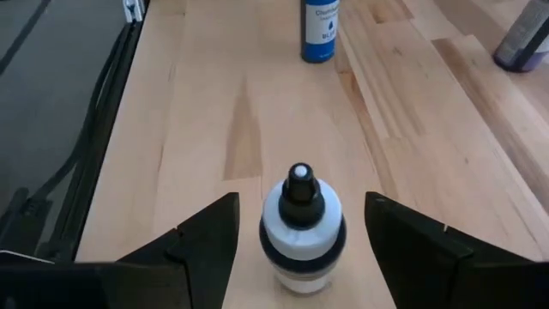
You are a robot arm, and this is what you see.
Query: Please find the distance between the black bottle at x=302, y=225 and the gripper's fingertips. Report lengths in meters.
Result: 0.018
